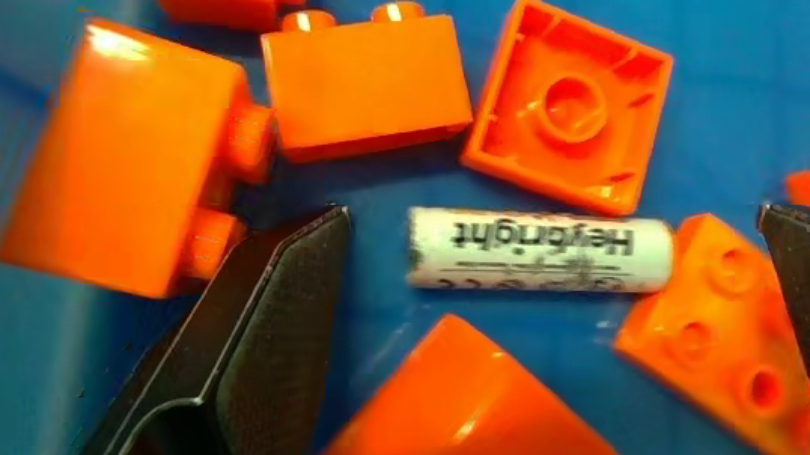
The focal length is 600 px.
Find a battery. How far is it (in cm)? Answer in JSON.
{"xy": [539, 250], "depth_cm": 9.9}
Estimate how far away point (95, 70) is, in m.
0.075
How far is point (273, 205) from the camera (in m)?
0.100
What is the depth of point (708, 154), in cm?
12.3
